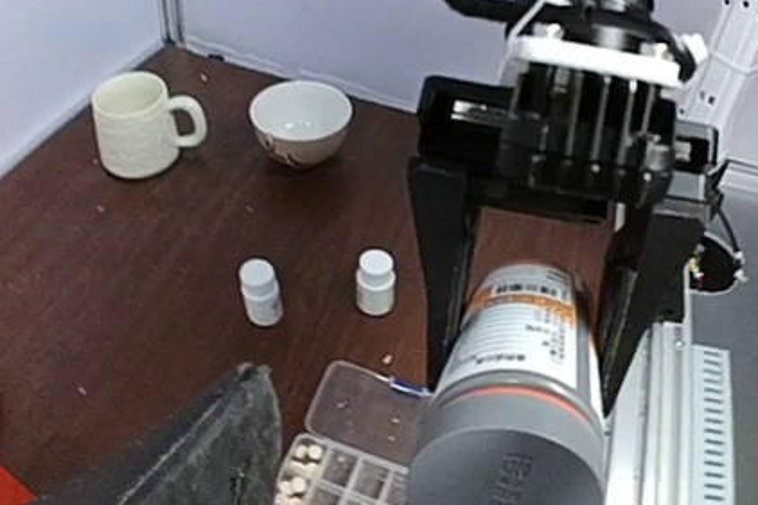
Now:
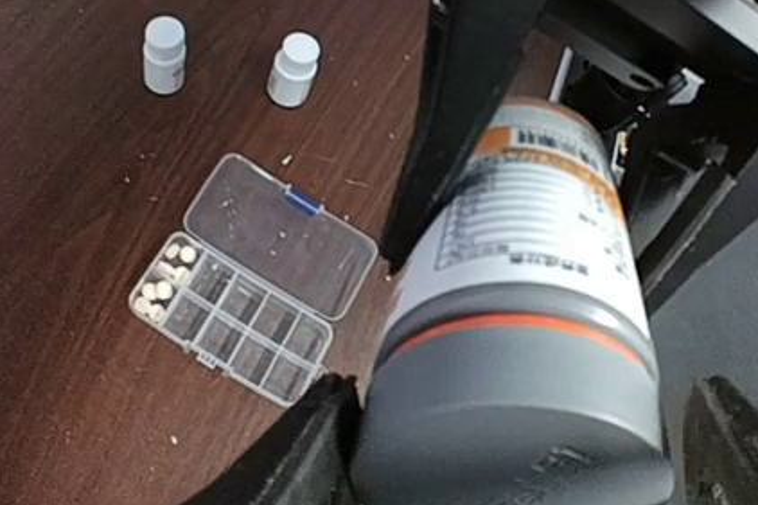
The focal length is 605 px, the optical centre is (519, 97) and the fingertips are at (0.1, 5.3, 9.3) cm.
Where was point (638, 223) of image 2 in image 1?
[605, 319]
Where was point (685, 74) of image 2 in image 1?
[615, 206]
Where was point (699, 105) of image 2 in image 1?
[626, 225]
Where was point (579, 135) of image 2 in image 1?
[545, 275]
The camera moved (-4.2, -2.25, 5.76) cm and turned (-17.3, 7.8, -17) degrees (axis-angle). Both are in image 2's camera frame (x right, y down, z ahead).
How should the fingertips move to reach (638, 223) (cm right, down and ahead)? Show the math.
Match in image 1: (605, 319)
Lens distortion: small
With the camera's turn undone = (605, 319) rotated by (17.3, -7.8, 17) degrees = (482, 131)
Parallax in x = 482 - 638 = -156 px
Pixels from centre = 482 - 519 = -37 px
Depth = (focal length · move right - pixels from centre · move ahead) / parallax = (605 · (-4.2) - (-37) · 5.76) / (-156) = (-2541 - (-213.12)) / (-156) = -2327.88 / (-156) = 14.9 cm
Right of the camera = (x - centre x) · depth / focal length = (638 - 519) · 14.9 / 605 = 2.9 cm
Down from the camera = (y - centre y) · depth / focal length = (223 - 97) · 14.9 / 605 = 3.1 cm
Offset = (right, down, depth) - fingertips = (2.9, 3.1, 14.9) - (0.1, 5.3, 9.3) = (2.8, -2.2, 5.6) cm
If I closed now, would that point be between the fingertips? no
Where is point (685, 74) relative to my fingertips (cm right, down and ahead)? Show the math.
Match in image 1: (615, 206)
Lens distortion: small
With the camera's turn undone = (615, 206) rotated by (17.3, -7.8, 17) degrees = (523, 35)
Parallax in x = 523 - 685 = -162 px
Pixels from centre = 523 - 519 = 4 px
Depth = (focal length · move right - pixels from centre · move ahead) / parallax = (605 · (-4.2) - 4 · 5.76) / (-162) = (-2541 - 23.04) / (-162) = -2564.04 / (-162) = 15.8 cm
Right of the camera = (x - centre x) · depth / focal length = (685 - 519) · 15.8 / 605 = 4.3 cm
Down from the camera = (y - centre y) · depth / focal length = (74 - 97) · 15.8 / 605 = -0.6 cm
Offset = (right, down, depth) - fingertips = (4.3, -0.6, 15.8) - (0.1, 5.3, 9.3) = (4.2, -5.9, 6.5) cm
If I closed now, would that point be between the fingertips? no
